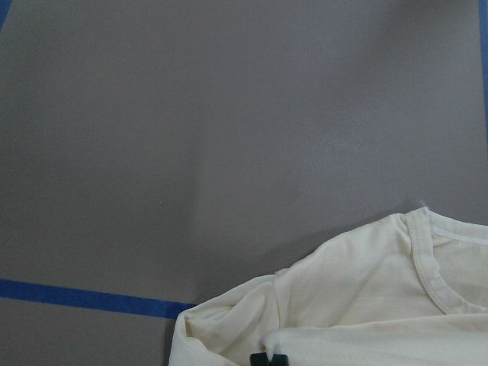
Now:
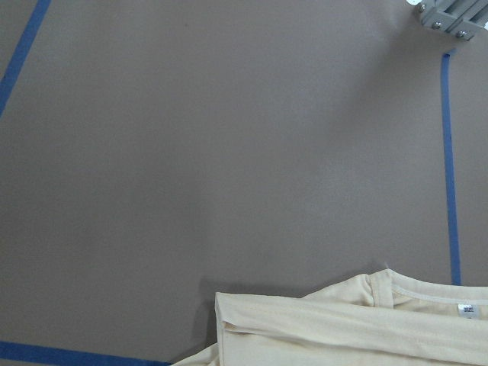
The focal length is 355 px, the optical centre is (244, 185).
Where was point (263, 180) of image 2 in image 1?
[287, 113]
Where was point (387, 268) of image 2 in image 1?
[424, 205]
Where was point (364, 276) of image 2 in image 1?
[399, 215]
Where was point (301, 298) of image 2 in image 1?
[332, 238]
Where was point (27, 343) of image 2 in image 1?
[38, 283]
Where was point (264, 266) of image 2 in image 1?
[290, 204]
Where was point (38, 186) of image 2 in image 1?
[41, 117]
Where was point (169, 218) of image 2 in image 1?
[186, 152]
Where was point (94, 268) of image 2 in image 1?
[106, 204]
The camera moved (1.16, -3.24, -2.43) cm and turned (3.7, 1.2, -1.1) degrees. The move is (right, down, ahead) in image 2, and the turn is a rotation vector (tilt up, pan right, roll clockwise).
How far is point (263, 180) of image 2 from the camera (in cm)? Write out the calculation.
Match in image 1: (287, 113)
Lens distortion: small
With the camera's turn undone = (287, 113) rotated by (-3.7, -1.2, 1.1) degrees = (280, 137)
Disparity in y = 137 - 180 = -43 px
Pixels from centre = 137 - 185 = -48 px
Depth = (focal length * move down - pixels from centre * move ahead) / disparity = (355 * (-3.24) - (-48) * (-2.43)) / (-43) = (-1150.2 - 116.64) / (-43) = -1266.84 / (-43) = 29.5 cm
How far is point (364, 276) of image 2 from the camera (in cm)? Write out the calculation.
Match in image 1: (399, 215)
Lens distortion: small
With the camera's turn undone = (399, 215) rotated by (-3.7, -1.2, 1.1) degrees = (391, 241)
Disparity in y = 241 - 276 = -35 px
Pixels from centre = 241 - 185 = 56 px
Depth = (focal length * move down - pixels from centre * move ahead) / disparity = (355 * (-3.24) - 56 * (-2.43)) / (-35) = (-1150.2 - (-136.08)) / (-35) = -1014.12 / (-35) = 29.0 cm
